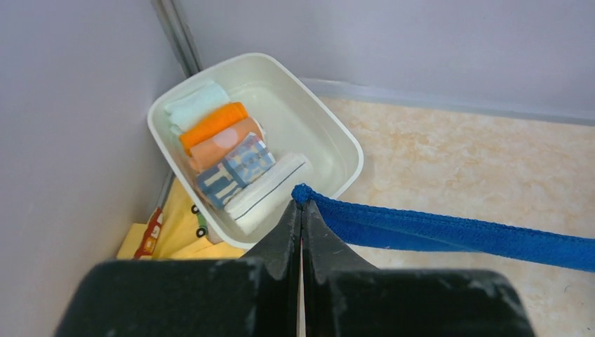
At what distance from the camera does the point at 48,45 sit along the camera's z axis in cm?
32.9

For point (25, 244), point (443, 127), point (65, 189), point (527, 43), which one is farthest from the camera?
point (443, 127)

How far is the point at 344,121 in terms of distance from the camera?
63.9 cm

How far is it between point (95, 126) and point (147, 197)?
0.634ft

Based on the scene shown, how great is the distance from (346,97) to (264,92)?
179 mm

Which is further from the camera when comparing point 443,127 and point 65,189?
point 443,127

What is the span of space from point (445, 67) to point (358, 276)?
658 mm

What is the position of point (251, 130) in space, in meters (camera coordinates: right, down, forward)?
(-0.092, -0.069, 0.551)

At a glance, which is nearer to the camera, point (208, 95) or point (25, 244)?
point (25, 244)

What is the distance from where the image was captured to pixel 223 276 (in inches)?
1.29

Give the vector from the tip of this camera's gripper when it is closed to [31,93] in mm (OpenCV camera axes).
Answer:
(-288, -99, 169)

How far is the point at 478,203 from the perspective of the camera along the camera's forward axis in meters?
0.553

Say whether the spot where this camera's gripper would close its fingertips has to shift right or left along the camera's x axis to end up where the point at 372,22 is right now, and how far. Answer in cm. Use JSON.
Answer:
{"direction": "right", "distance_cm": 12.3}

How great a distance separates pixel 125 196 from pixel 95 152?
107 millimetres

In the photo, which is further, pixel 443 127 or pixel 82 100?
pixel 443 127

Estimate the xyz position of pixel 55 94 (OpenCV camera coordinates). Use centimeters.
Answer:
(-28.6, -8.6, 34.7)

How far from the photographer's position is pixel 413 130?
0.628 m

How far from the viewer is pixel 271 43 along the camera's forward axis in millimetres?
600

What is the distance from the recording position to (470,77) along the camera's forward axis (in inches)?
23.80

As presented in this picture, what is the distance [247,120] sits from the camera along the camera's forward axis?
563 mm

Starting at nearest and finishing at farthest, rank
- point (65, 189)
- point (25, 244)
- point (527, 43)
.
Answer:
point (25, 244) < point (65, 189) < point (527, 43)

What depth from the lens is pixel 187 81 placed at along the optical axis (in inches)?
22.83

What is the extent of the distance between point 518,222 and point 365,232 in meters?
0.512

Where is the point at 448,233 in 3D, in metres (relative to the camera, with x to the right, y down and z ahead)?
(0.079, 0.035, 0.164)

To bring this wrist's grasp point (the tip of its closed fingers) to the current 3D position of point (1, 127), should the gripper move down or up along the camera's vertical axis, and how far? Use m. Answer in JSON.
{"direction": "up", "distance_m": 0.059}

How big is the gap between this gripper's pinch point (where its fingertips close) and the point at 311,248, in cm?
6.2

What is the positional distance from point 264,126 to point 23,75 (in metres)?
0.375
